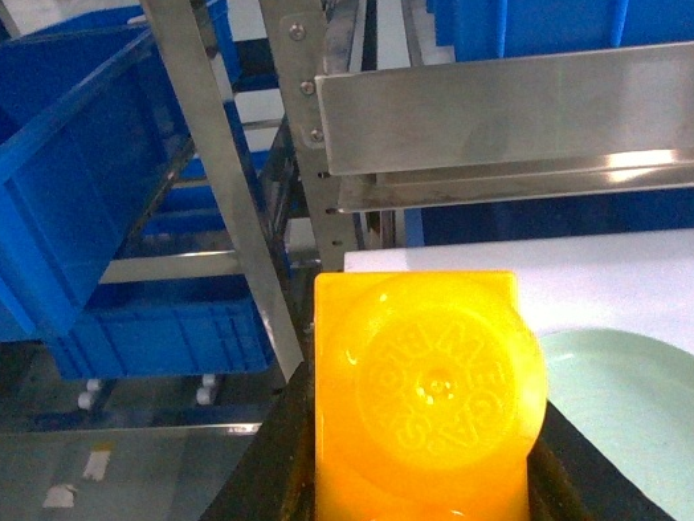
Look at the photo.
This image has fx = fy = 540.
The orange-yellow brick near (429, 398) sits 71 millimetres from the camera.
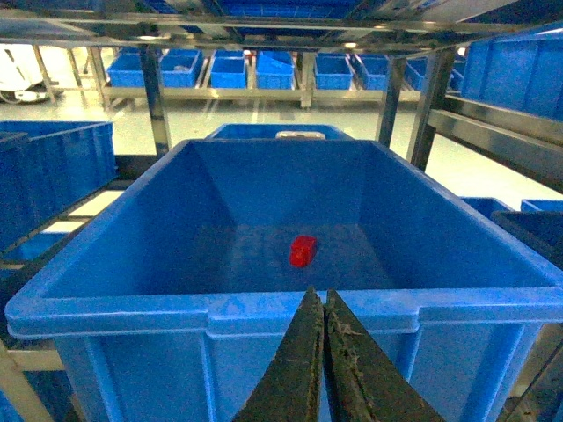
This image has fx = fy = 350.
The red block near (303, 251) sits 552 millimetres from the camera.
